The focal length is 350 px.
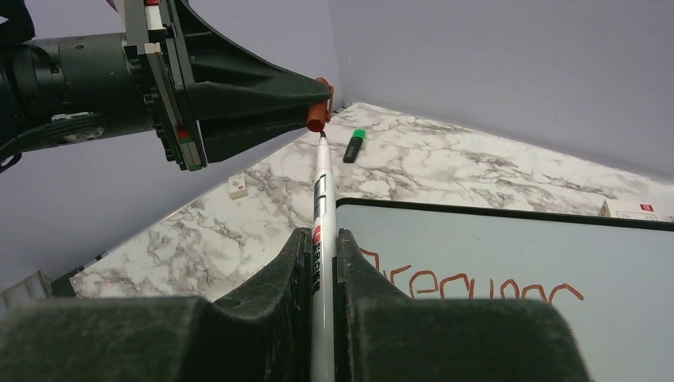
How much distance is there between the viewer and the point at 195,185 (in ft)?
2.334

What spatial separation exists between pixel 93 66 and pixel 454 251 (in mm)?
259

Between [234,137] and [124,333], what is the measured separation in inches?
7.13

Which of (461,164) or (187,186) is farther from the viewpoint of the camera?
(187,186)

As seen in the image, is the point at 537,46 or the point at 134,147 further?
the point at 134,147

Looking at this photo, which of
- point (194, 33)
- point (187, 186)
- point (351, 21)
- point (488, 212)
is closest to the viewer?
point (194, 33)

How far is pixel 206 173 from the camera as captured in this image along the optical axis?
0.720m

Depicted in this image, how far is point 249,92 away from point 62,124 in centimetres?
9.7

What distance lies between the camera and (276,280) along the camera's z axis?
3.55 inches

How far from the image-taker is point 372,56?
79.4 centimetres

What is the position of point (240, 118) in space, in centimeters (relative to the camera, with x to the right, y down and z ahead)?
(-5.8, -4.4, 20.2)

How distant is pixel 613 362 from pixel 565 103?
46.4 centimetres

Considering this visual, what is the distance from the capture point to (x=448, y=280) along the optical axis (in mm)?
268

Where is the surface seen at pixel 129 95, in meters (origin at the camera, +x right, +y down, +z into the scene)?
(-0.113, -0.053, 0.184)

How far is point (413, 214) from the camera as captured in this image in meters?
0.273

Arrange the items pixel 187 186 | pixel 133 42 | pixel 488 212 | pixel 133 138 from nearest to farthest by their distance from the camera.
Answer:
pixel 133 42, pixel 488 212, pixel 133 138, pixel 187 186

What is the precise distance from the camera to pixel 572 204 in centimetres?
50.2

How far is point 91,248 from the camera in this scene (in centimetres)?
60.7

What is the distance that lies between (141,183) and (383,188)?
17.46 inches

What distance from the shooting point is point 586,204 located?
50.0 cm

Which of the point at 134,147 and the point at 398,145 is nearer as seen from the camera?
the point at 134,147

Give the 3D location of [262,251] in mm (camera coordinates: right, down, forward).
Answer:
(-117, 89, 531)

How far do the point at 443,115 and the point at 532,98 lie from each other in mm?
188
